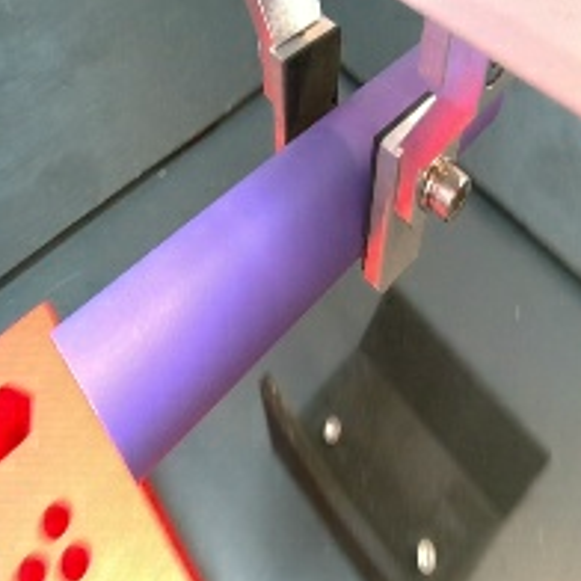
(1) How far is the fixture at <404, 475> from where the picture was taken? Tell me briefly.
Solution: About 27.3 cm.
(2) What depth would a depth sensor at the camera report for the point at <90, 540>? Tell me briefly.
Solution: 22.7 cm.
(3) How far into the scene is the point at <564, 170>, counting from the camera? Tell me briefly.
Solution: That's 32.9 cm.
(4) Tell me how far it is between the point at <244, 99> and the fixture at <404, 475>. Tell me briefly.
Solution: roughly 28.6 cm
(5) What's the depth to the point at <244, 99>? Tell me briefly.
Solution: The point at <244, 99> sits about 42.8 cm away.
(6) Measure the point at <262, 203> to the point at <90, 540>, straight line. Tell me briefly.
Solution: Around 17.0 cm, point to point.
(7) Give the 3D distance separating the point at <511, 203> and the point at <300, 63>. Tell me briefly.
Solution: Around 26.1 cm.
